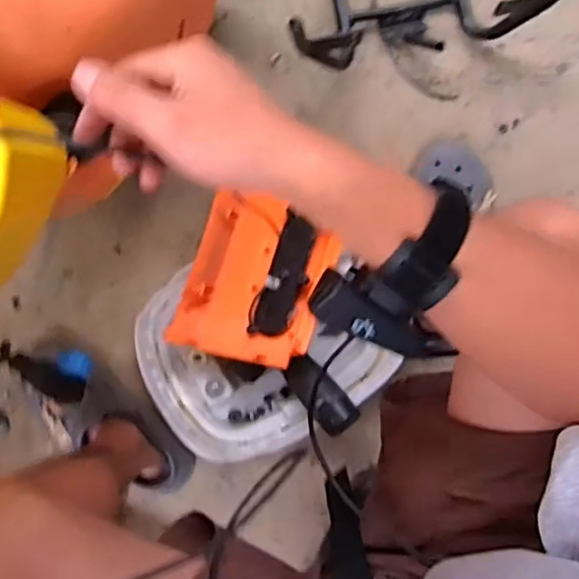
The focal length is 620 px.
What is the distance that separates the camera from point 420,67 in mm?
829

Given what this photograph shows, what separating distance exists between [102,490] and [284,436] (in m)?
0.299

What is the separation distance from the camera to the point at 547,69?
32.12 inches

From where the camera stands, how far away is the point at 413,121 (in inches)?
33.71

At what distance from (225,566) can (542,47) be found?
29.07 inches

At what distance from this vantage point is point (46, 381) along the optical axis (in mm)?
481

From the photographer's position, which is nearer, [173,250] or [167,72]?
[167,72]

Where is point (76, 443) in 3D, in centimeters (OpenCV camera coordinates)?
(-27.8, 20.1, 80.7)

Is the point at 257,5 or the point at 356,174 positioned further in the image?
the point at 257,5

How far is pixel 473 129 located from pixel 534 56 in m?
0.121

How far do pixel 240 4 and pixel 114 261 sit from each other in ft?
1.318

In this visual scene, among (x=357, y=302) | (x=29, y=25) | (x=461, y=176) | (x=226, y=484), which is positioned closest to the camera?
(x=357, y=302)

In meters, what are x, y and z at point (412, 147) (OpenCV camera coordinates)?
(0.171, -0.199, 0.865)

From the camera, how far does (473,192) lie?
78.3 cm

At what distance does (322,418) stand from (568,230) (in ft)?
1.459

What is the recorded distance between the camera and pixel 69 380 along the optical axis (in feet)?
1.612

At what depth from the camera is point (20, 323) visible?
89.9 centimetres

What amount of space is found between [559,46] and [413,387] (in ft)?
1.753

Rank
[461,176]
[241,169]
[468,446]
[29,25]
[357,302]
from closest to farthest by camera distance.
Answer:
[241,169]
[357,302]
[468,446]
[29,25]
[461,176]

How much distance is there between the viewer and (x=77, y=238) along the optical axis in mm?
890

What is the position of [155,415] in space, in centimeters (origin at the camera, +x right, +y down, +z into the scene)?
(-18.4, 17.2, 85.0)

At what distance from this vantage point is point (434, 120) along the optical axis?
848 mm

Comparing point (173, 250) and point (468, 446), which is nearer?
point (468, 446)
